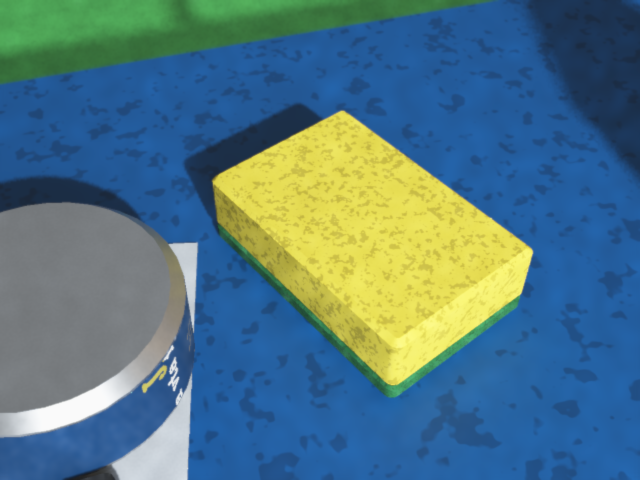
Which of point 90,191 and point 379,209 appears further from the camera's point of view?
point 90,191

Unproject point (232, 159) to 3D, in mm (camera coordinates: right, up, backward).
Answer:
(-35, 32, -337)

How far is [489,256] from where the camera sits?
263mm

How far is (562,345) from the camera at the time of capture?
0.275 metres

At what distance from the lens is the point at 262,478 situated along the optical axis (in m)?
0.242

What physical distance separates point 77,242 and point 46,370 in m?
0.046

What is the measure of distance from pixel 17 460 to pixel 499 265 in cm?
14.9

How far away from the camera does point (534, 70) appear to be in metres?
0.380

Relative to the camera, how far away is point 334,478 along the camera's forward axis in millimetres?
242

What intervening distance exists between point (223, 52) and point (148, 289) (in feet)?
0.577

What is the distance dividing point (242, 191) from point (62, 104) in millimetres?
122

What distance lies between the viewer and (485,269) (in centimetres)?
25.9

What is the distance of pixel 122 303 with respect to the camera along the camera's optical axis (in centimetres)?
24.0

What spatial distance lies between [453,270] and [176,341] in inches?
3.39

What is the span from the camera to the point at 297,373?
26.7cm

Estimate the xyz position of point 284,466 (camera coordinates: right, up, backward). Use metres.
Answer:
(-0.010, -0.066, -0.245)

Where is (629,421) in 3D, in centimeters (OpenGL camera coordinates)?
(9.4, -5.5, -25.6)

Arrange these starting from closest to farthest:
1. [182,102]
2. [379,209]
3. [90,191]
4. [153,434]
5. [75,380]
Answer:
[75,380]
[153,434]
[379,209]
[90,191]
[182,102]

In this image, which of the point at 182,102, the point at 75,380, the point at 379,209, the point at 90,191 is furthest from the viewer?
the point at 182,102

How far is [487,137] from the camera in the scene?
0.348 metres

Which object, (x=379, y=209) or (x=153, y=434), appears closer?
(x=153, y=434)

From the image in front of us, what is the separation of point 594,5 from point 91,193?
0.858 feet

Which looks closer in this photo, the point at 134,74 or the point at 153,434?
the point at 153,434
